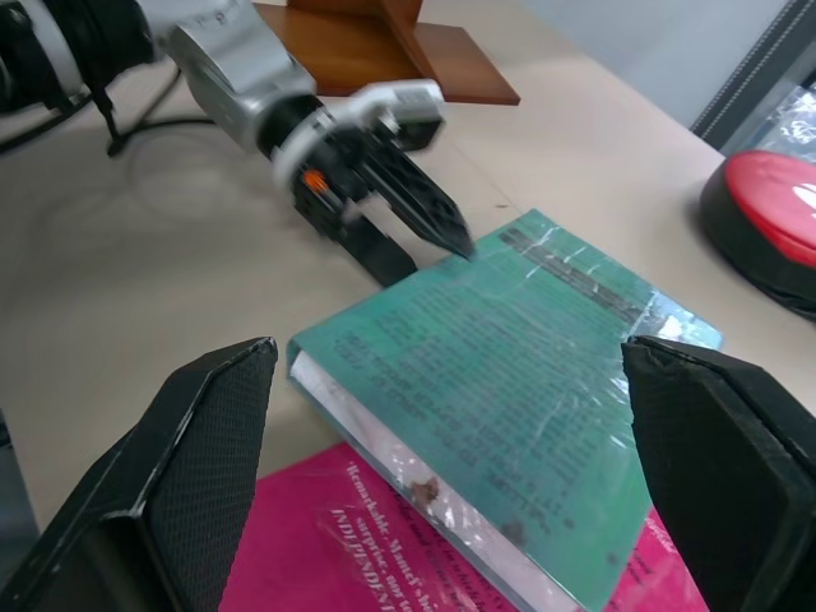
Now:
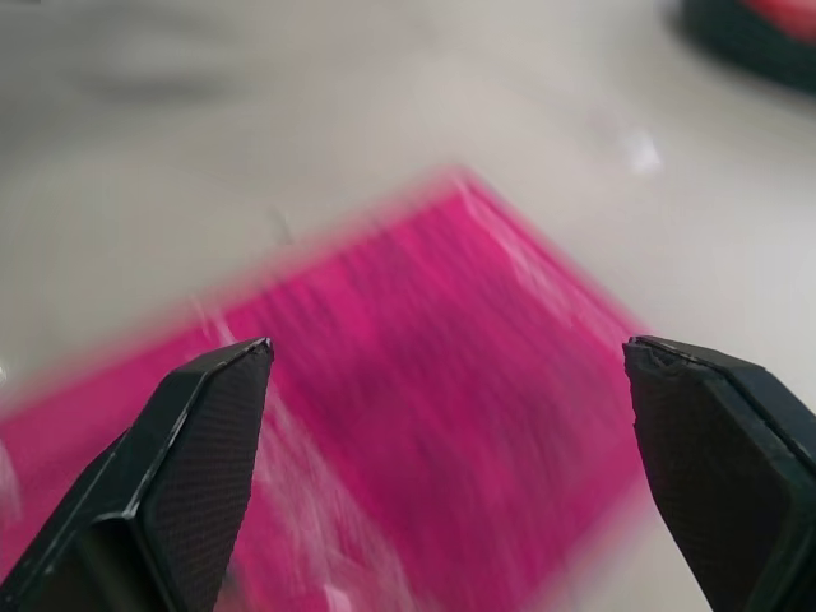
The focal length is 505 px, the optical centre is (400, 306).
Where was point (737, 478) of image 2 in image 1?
on the gripper
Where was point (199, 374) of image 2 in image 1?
on the gripper
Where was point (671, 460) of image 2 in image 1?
on the gripper
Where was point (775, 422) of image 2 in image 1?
on the gripper
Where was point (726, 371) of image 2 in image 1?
on the gripper
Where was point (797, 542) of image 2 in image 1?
on the gripper
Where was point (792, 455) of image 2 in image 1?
on the gripper
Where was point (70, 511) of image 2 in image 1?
on the gripper
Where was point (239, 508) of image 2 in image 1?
on the gripper
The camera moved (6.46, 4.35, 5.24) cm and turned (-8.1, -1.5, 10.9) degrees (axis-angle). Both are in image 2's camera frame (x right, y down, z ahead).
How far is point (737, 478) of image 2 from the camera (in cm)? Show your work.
Same point in image 1: it moves with the camera, so can't triangulate
Estimated depth ~ 6.5 cm
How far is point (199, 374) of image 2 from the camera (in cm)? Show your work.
Same point in image 1: it moves with the camera, so can't triangulate
Estimated depth ~ 7.6 cm
